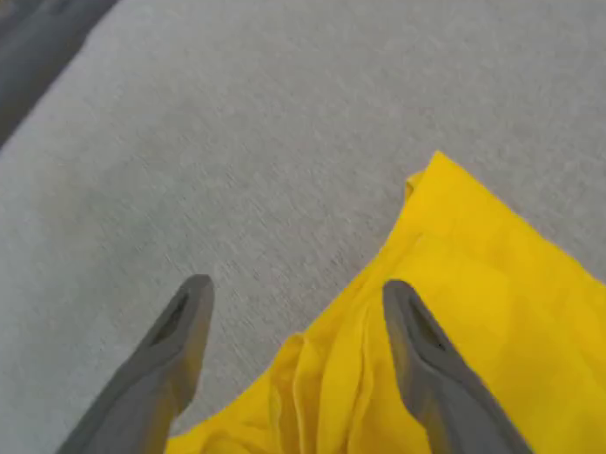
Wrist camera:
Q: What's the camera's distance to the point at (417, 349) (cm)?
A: 8.4 cm
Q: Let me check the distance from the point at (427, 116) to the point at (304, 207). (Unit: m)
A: 0.072 m
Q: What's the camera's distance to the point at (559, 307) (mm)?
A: 146 mm
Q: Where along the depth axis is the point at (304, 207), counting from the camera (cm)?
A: 20.4 cm
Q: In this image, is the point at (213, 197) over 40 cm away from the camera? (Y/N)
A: N
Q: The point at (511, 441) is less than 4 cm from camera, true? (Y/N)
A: N
